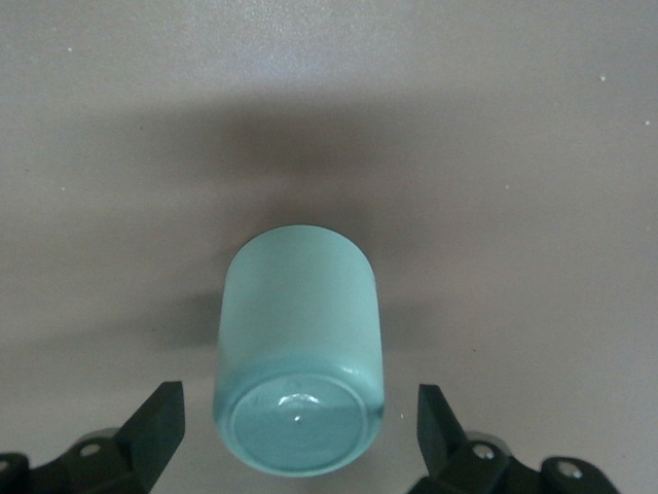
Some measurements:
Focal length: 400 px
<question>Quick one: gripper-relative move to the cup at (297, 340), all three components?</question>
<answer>0.0 cm to the left, 3.5 cm up, 3.5 cm back</answer>
